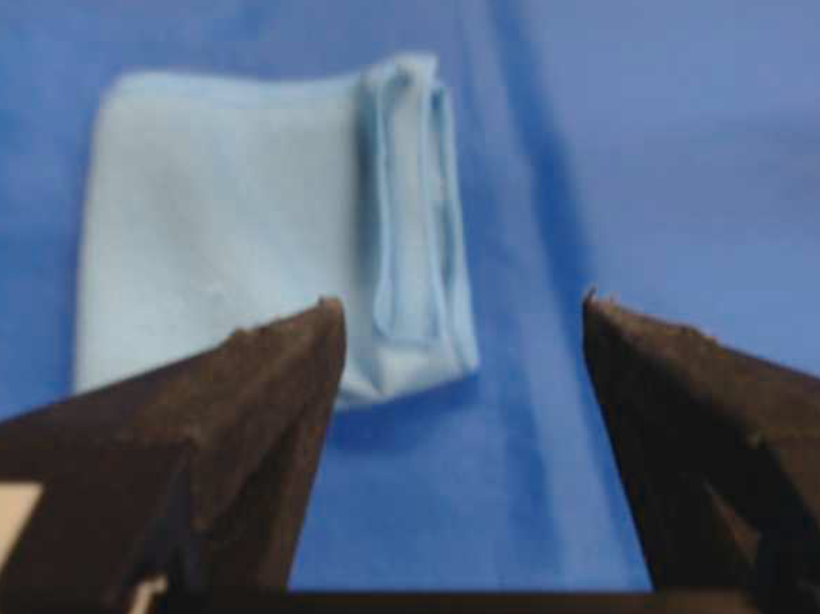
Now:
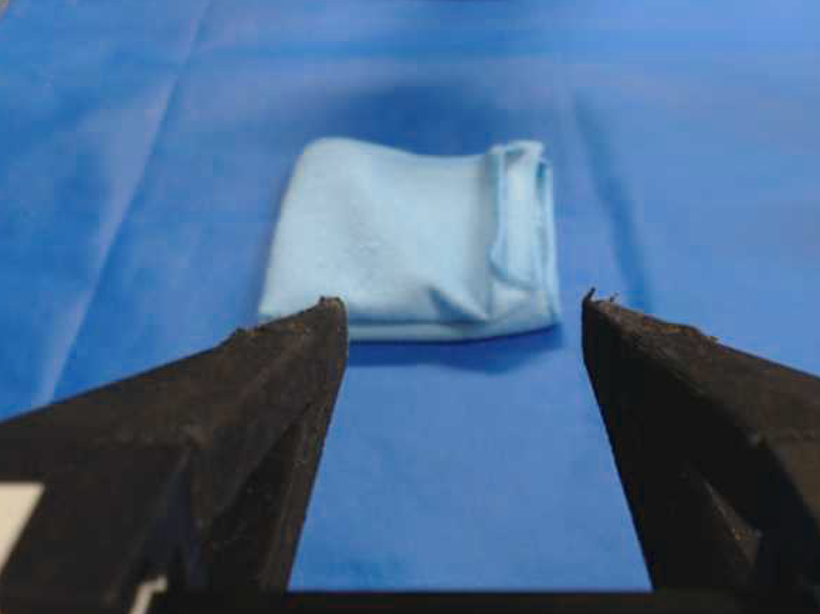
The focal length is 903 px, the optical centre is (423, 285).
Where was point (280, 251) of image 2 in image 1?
[91, 300]
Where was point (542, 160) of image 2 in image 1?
[437, 86]
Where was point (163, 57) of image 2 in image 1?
out of view
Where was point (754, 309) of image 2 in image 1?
[728, 305]
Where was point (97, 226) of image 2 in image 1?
out of view
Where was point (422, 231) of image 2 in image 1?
[279, 251]
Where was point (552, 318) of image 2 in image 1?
[464, 371]
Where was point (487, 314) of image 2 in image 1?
[377, 390]
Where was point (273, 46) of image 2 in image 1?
out of view
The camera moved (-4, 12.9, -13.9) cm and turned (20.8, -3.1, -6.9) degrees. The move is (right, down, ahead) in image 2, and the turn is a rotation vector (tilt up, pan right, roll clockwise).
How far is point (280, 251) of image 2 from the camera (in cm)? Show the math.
Match in image 1: (91, 300)
Lens distortion: small
Corrected for the turn = (91, 300) rotated by (-20.8, 3.1, 6.9) degrees = (106, 600)
Shift in y = 600 − 251 = 349 px
Pixels from centre = 600 − 285 = 315 px
Depth = (focal length × move down − pixels from centre × move ahead) ÷ shift = (903 × 12.9 − 315 × (-13.9)) ÷ 349 = (11648.7 − (-4378.5)) ÷ 349 = 16027.2 ÷ 349 = 45.9 cm
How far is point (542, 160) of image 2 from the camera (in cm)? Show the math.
Match in image 1: (437, 86)
Lens distortion: small
Corrected for the turn = (437, 86) rotated by (-20.8, 3.1, 6.9) degrees = (490, 423)
Shift in y = 423 − 160 = 263 px
Pixels from centre = 423 − 285 = 138 px
Depth = (focal length × move down − pixels from centre × move ahead) ÷ shift = (903 × 12.9 − 138 × (-13.9)) ÷ 263 = (11648.7 − (-1918.2)) ÷ 263 = 13566.9 ÷ 263 = 51.6 cm
